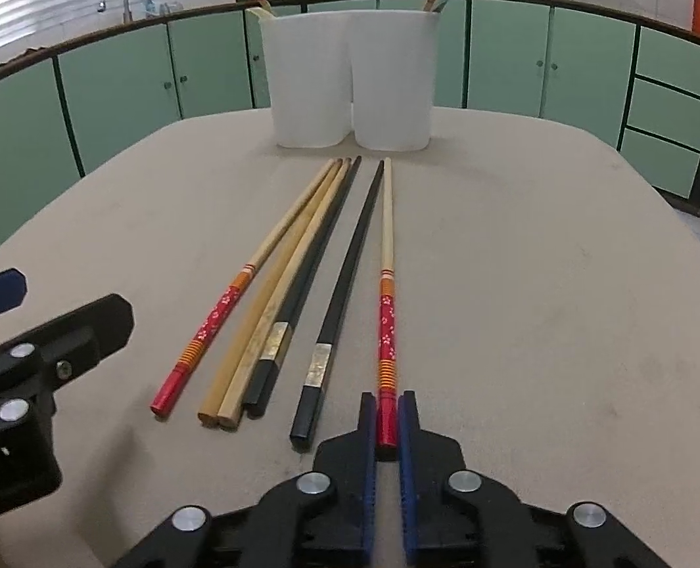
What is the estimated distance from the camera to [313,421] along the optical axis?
0.12 m

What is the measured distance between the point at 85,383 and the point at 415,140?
29.7 cm

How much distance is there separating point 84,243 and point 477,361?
26.7cm

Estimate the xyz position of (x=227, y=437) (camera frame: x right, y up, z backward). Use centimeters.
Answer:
(-4.2, -5.0, -12.3)

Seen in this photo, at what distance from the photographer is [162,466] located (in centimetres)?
11.3

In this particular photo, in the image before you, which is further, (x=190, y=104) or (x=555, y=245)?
(x=190, y=104)

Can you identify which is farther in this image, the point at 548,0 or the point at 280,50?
the point at 548,0

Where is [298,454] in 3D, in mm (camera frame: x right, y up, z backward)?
(-17, -53, -117)

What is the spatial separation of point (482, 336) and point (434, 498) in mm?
87

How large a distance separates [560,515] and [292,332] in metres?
0.12

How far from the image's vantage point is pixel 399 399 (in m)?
0.12

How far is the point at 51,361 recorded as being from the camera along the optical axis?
8.4 centimetres

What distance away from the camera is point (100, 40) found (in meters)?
1.09

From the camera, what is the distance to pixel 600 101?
131.8 cm

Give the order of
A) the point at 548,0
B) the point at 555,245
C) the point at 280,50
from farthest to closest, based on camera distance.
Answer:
the point at 548,0 → the point at 280,50 → the point at 555,245

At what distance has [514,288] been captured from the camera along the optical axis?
17.3 cm

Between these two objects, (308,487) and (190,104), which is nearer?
(308,487)

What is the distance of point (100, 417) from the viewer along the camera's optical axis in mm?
129

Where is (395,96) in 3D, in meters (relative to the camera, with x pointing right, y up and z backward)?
(0.034, 0.152, -0.300)

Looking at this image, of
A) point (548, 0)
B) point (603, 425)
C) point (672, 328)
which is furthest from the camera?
point (548, 0)

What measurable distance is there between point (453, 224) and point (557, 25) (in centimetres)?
164.7

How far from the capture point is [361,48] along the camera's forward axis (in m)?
0.28

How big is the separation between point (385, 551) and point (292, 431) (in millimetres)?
46
